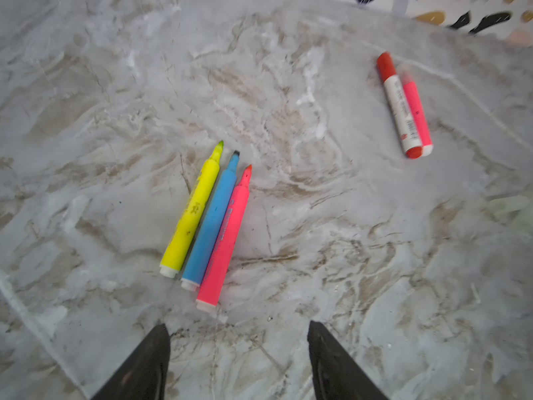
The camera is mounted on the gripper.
Question: Suppose the image is mirrored so that its top and bottom trade places. Is the red cap @ (385, 64) then on the right or left side?
Answer: Right.

Question: The yellow pen @ (175, 254) should sit in the middle of the final image. Trimming is not allowed, only adding canvas: which side, right or left?
Answer: Left.

Question: Is the pixel column number of the red cap @ (385, 64) higher than that of the image's centre column?
Answer: Yes.

Question: Suppose the gripper grabbed at its current spot and missed the yellow pen @ (175, 254); from the camera's view, was the yellow pen @ (175, 254) to the left or right of the miss?
Answer: Left.

